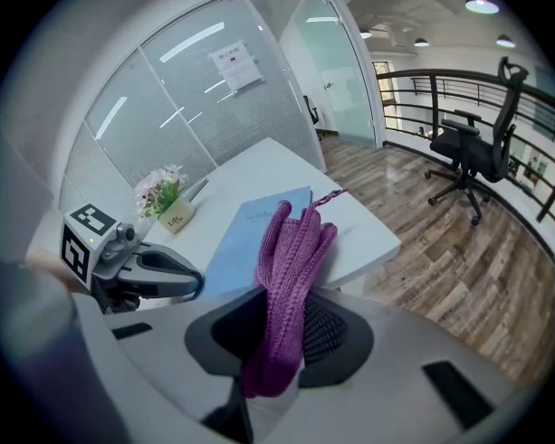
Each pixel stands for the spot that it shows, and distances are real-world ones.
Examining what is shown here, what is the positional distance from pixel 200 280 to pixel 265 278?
0.125 meters

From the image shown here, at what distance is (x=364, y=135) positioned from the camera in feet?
5.598

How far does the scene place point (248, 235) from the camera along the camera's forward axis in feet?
0.653

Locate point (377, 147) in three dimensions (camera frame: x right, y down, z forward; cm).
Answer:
(146.9, -110.4, 159.9)

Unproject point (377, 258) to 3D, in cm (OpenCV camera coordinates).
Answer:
(9.1, 3.3, 10.6)

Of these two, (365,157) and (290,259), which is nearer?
(290,259)

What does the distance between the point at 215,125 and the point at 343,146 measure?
6.610ft

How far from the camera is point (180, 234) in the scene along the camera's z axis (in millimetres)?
373

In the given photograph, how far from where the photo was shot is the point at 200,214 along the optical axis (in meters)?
0.398

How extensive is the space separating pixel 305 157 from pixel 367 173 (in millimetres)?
741

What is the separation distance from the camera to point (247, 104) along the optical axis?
3.589ft

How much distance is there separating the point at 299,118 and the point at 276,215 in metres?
1.622

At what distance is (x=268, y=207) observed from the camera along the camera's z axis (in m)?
0.225

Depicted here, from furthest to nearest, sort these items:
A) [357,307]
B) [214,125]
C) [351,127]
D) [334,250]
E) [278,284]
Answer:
[351,127] > [214,125] > [334,250] > [278,284] > [357,307]

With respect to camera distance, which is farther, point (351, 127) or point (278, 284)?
point (351, 127)

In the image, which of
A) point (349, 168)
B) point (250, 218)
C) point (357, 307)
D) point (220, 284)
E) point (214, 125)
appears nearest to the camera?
point (357, 307)

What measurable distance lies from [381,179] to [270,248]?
5.176 ft

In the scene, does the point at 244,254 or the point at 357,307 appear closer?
the point at 357,307

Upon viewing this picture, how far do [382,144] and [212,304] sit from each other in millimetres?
2486

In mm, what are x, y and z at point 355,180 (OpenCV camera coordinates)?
(846, -455, 1331)

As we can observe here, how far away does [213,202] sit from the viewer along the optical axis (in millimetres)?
419

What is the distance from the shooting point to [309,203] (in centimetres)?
18.4

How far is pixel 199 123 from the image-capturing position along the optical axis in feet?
3.596
